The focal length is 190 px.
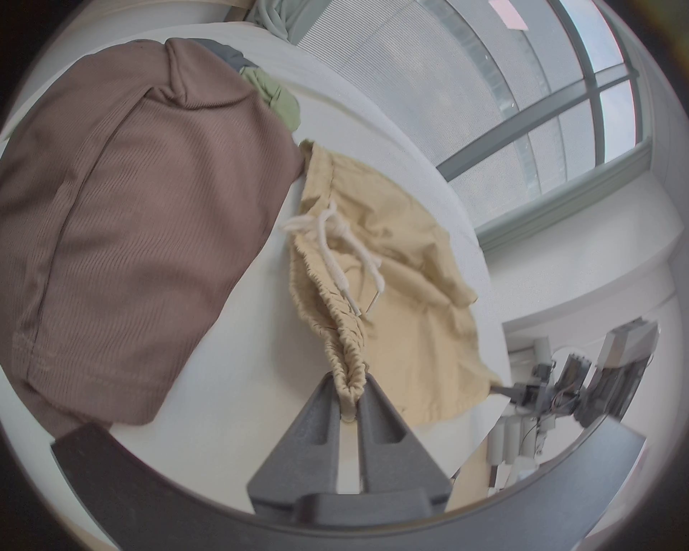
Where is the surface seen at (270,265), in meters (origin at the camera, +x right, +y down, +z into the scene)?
(-0.063, -0.009, 0.152)

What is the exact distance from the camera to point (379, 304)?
0.642 feet

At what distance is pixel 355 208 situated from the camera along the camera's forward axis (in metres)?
0.204

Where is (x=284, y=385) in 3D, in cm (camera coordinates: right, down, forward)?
(-4.4, 8.0, 12.1)

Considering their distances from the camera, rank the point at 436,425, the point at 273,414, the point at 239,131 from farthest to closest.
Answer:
the point at 436,425
the point at 239,131
the point at 273,414

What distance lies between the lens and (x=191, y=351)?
89mm

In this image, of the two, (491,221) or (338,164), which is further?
(491,221)

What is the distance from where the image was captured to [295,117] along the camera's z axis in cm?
20.9

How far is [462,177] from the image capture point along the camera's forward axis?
3.895 ft

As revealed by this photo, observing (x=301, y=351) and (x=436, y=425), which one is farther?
(x=436, y=425)

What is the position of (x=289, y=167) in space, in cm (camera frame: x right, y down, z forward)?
(-5.8, -11.4, 17.4)

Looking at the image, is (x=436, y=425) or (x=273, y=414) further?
(x=436, y=425)

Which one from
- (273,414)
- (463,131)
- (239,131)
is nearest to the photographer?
(273,414)

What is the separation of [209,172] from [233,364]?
14.0 cm

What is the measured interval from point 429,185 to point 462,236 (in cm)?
26.0

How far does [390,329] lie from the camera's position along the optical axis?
19.6 centimetres

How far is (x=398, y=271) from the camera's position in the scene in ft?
0.741

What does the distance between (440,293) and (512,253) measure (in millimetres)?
2055

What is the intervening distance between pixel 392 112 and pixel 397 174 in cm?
94.9

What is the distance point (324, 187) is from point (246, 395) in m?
0.198

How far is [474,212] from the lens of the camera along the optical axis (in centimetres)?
146.4

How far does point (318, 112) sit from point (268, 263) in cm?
35.2

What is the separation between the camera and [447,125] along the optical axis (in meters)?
0.954
